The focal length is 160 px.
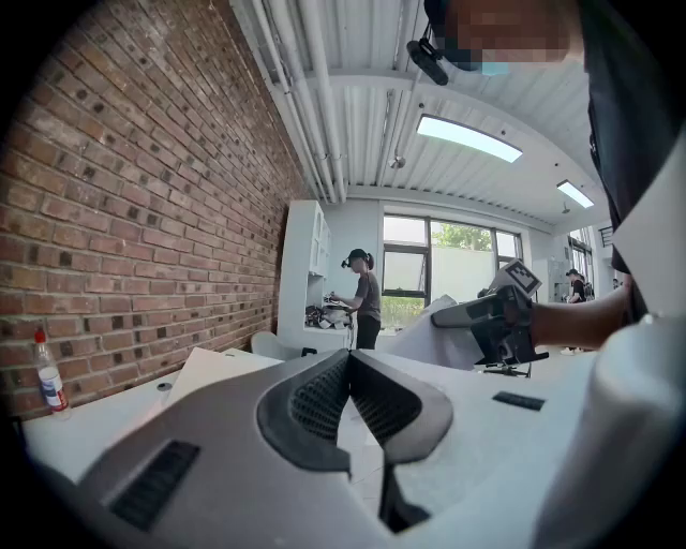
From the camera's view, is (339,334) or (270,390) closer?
(270,390)

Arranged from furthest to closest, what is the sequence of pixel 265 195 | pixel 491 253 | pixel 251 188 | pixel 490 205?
1. pixel 491 253
2. pixel 490 205
3. pixel 265 195
4. pixel 251 188

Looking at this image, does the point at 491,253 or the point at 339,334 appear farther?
the point at 491,253

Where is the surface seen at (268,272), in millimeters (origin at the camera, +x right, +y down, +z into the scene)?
(-647, 3, 1276)

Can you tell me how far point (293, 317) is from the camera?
1.336 metres

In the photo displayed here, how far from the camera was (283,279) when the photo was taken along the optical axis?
1.370 meters

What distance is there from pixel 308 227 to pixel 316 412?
146.2 cm

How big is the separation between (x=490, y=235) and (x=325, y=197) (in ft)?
12.247

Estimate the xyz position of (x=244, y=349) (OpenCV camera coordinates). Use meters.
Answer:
(-0.698, 0.529, 0.953)

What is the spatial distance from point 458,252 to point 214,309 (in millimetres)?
3806

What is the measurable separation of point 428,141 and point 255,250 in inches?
91.66

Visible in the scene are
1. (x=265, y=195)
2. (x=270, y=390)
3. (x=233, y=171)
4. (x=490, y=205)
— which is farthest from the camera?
(x=490, y=205)

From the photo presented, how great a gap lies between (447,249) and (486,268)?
1.089 m

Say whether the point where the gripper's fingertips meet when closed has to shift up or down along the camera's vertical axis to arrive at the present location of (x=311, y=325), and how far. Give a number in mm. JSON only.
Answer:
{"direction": "down", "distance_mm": 434}

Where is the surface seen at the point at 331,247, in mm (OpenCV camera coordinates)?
(-240, -427, 2686)

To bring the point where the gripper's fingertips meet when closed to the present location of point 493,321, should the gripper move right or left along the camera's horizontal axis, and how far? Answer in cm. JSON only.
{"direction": "right", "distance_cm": 19.7}

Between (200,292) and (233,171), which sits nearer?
(200,292)

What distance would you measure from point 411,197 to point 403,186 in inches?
10.08

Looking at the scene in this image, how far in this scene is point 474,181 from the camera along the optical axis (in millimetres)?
2156

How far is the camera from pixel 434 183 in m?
2.451

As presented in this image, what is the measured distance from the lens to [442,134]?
1101 mm

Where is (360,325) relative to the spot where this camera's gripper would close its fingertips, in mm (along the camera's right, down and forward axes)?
(135, 465, 1426)

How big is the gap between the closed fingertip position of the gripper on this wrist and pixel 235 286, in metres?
1.027

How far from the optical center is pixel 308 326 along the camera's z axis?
1.426 metres

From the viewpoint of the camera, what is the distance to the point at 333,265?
104.60 inches

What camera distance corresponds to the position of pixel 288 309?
1344mm

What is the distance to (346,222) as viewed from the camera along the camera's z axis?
8.979 ft
